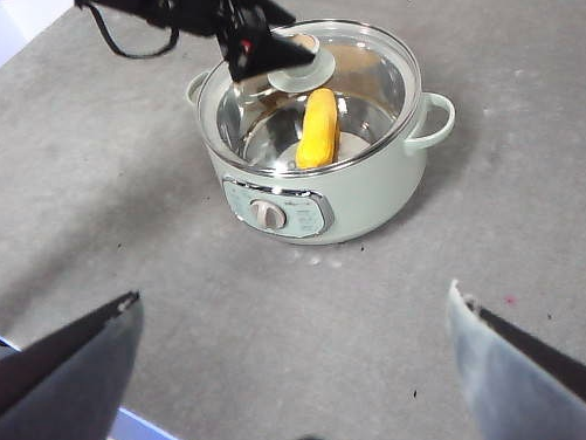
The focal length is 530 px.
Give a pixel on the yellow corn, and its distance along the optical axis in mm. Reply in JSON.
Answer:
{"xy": [319, 125], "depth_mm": 594}

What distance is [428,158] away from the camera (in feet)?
2.094

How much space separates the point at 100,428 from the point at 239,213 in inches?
18.10

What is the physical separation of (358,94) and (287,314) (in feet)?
0.877

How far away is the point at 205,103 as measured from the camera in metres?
0.587

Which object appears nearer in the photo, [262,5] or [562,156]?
[262,5]

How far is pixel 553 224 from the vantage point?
0.554m

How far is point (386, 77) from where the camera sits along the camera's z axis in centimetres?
57.2

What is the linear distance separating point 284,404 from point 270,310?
0.326 ft

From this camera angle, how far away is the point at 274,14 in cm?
50.1

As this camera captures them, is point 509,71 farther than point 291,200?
Yes

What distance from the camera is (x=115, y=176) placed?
2.384 ft

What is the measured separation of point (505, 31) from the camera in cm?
73.9

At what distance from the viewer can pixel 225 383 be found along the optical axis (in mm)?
529

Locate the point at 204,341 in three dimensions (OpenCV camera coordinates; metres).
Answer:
(-0.093, 0.127, 0.559)

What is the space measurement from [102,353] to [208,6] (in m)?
0.384

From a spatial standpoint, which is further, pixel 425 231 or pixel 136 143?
pixel 136 143

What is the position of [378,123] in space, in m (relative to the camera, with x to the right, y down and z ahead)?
(0.099, -0.113, 0.609)
